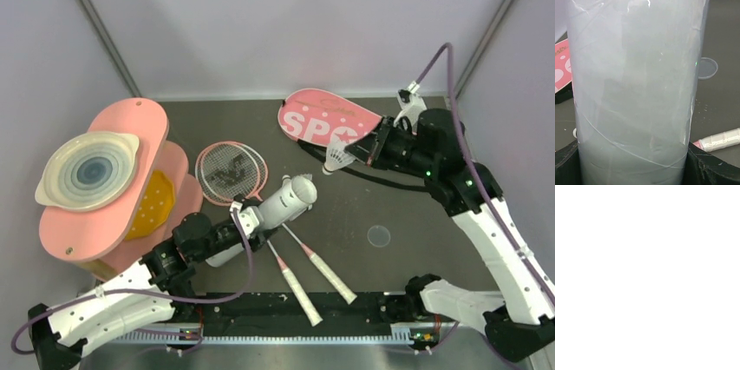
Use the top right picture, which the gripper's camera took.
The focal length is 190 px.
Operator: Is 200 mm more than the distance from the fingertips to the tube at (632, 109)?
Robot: Yes.
